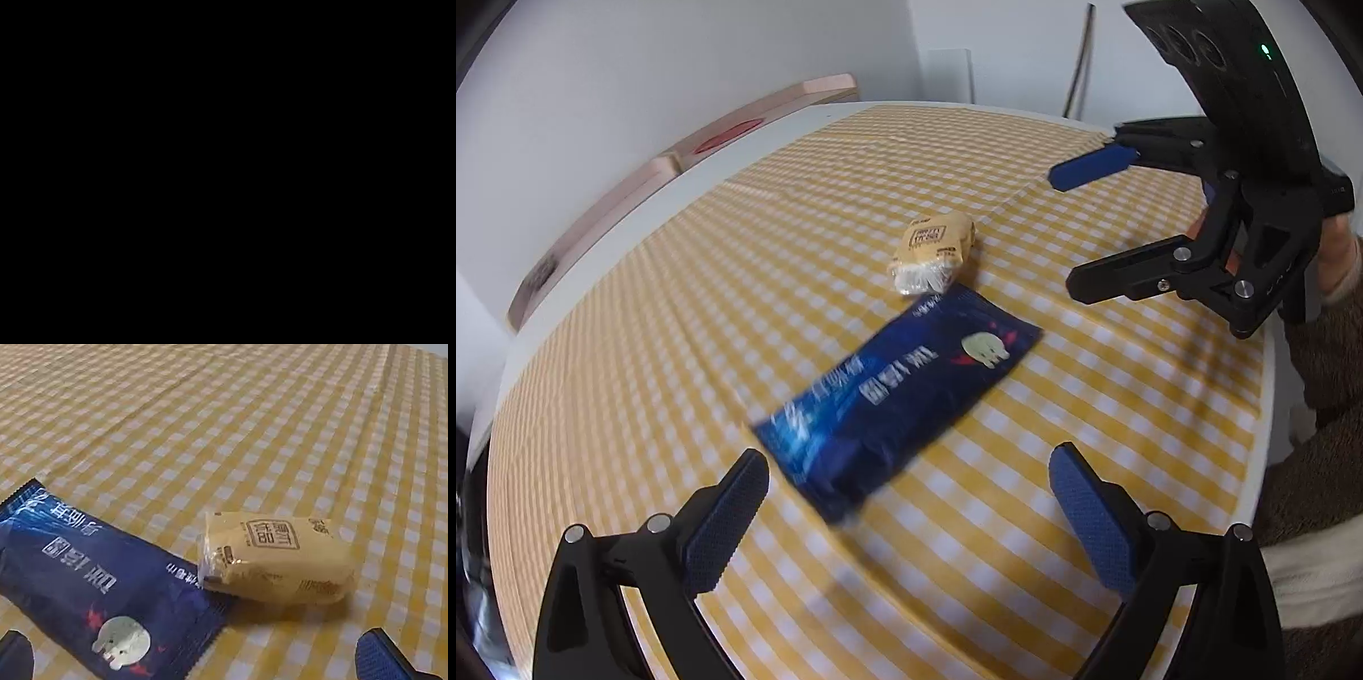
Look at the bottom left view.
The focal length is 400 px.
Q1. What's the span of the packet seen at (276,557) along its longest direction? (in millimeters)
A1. 78 mm

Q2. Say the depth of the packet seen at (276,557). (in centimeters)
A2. 18.3 cm

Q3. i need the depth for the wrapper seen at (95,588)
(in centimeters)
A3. 20.0 cm

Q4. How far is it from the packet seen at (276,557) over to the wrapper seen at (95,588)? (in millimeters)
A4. 91 mm

